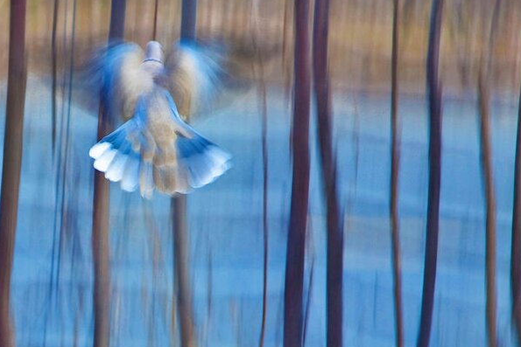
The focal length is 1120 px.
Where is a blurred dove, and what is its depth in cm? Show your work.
Position in the image: (158, 116)
Endpoints: (156, 41), (161, 191)
Span in pixels = sqrt((161 - 156)^2 + (191 - 41)^2) = 150 px
Physical span ≈ 29.0 cm
Depth = focal length * physical span / span in pixels = 1120 * 29.0 / 150 = 216.5 cm
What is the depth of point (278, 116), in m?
2.17
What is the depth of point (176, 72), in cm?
216.6
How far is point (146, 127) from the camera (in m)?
2.17
